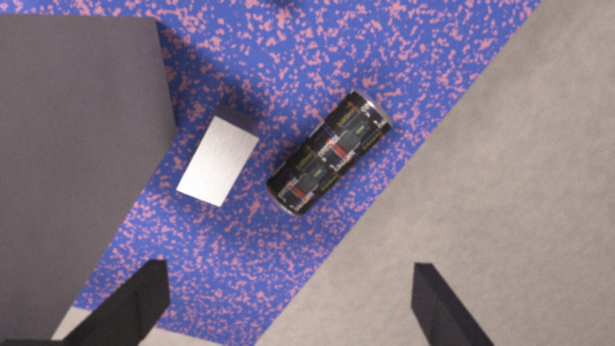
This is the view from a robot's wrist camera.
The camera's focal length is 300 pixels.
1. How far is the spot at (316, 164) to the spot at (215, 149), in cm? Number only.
9.0
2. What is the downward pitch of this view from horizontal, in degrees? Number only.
62
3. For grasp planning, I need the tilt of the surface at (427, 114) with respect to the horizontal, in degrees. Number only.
0
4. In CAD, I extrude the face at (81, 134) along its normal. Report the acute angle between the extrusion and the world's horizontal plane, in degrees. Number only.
0
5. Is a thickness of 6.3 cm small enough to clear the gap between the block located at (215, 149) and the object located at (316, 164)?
Nope.
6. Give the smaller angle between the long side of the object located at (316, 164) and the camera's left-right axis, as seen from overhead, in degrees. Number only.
46
